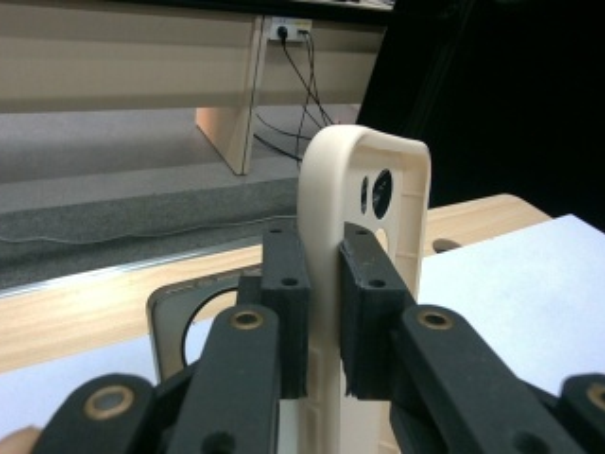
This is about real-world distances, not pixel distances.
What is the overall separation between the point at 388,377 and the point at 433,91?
1464mm

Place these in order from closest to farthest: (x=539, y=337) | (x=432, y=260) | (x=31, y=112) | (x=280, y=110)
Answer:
(x=539, y=337) → (x=432, y=260) → (x=31, y=112) → (x=280, y=110)

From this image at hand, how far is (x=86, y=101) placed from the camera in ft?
4.509

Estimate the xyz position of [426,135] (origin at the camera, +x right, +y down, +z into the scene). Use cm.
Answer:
(43.7, -32.5, 147.3)

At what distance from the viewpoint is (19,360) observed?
308 millimetres

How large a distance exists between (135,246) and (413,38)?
1.152 metres

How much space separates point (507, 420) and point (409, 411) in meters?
0.024

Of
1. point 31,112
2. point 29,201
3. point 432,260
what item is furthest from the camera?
point 29,201

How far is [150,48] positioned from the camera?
4.432 feet

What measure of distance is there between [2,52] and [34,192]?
51.9cm

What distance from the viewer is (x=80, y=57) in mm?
1275

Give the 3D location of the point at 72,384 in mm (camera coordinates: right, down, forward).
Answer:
(-164, 113, 281)

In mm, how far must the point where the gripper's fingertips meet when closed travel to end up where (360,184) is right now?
37

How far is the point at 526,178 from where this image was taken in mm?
1229

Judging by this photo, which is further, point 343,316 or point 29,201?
point 29,201

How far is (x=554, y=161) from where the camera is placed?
1154 millimetres

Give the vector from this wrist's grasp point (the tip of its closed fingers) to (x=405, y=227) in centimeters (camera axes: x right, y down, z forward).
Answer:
(4.0, -0.6, 6.8)

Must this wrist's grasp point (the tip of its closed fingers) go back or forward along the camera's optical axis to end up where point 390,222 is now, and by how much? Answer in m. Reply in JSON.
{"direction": "forward", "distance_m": 0.060}

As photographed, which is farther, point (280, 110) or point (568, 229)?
point (280, 110)

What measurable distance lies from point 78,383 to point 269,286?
0.901 feet

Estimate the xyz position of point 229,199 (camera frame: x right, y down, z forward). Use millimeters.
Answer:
(-303, -114, 1683)

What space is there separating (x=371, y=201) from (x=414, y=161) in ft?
0.110

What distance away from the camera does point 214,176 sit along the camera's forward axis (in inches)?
70.71

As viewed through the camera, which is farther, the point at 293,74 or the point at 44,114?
the point at 44,114

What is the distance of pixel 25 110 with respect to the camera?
1.304 meters

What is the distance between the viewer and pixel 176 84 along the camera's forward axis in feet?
4.835

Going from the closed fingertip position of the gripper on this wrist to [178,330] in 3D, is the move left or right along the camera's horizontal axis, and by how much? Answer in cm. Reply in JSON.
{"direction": "left", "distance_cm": 6.0}
